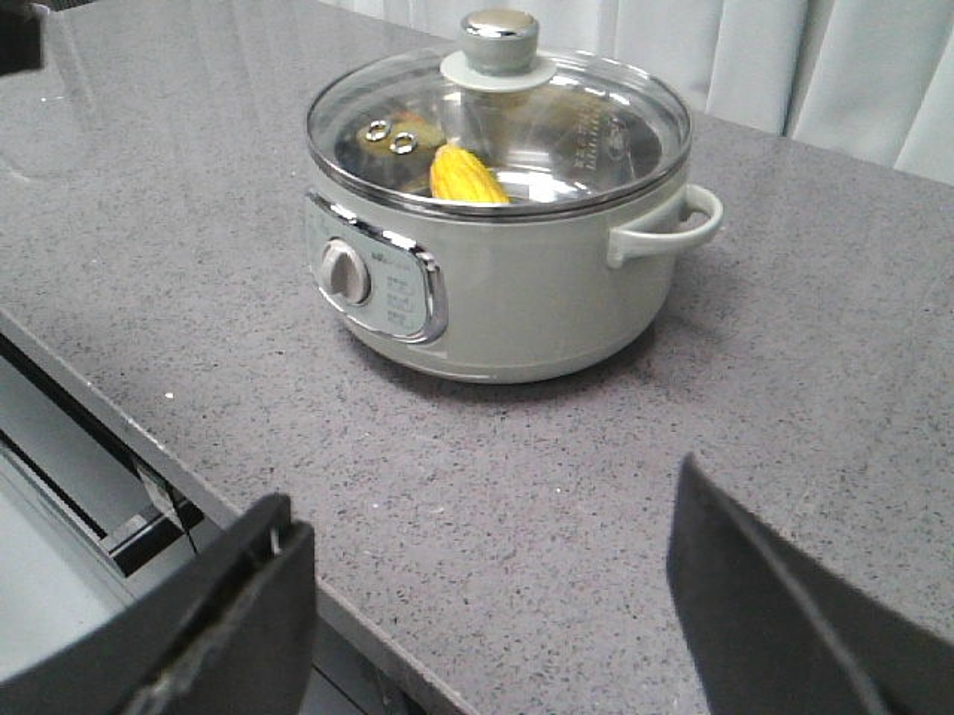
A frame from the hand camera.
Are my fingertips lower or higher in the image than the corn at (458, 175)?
lower
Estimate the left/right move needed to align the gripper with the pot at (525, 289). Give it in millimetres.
24 to the right
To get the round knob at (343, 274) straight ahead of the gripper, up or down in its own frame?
down
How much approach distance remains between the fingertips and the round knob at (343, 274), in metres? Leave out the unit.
0.309
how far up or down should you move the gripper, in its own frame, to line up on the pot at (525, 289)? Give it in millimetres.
43 down
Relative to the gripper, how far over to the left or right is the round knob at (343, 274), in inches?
3.1 to the left
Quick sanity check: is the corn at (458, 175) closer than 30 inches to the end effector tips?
yes
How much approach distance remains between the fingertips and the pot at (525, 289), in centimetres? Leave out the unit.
28.5
